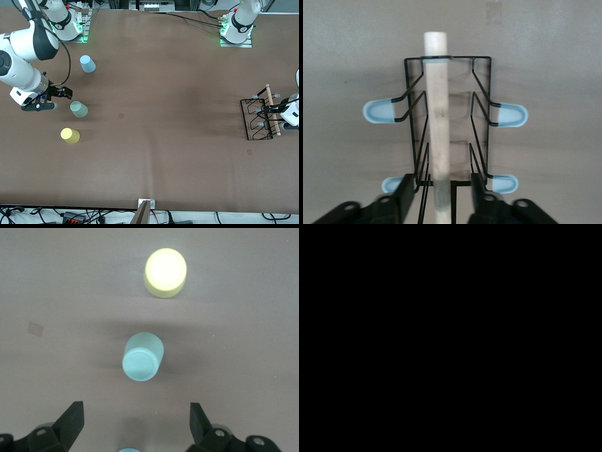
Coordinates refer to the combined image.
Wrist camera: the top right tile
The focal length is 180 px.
Compute the depth of the rod at (x=439, y=116) in camera coordinates.
1: 12.1 centimetres
2: 6.4 centimetres
1
Camera-to-spot at (x=518, y=147) range?
1: 32.0 centimetres
2: 66.9 centimetres
1
What is the depth value of the spot at (x=328, y=53)?
1: 53.1 centimetres
2: 27.6 centimetres
2
I need to know which is nearer the camera, the spot at (x=378, y=125) or the spot at (x=341, y=198).
1: the spot at (x=341, y=198)
2: the spot at (x=378, y=125)
2
